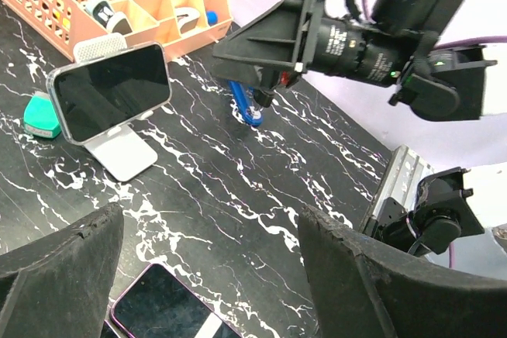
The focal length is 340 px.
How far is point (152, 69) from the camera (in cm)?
39.3
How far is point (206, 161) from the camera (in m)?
0.474
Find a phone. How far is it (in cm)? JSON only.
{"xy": [108, 89], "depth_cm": 34.8}
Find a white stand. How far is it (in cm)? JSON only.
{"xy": [123, 153], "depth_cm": 41.5}
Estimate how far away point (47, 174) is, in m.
0.369
